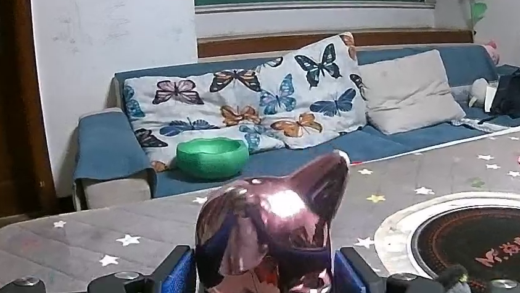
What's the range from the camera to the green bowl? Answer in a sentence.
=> The green bowl is at a depth of 167 centimeters.
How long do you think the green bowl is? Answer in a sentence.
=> The physical length of the green bowl comes to roughly 27 centimeters.
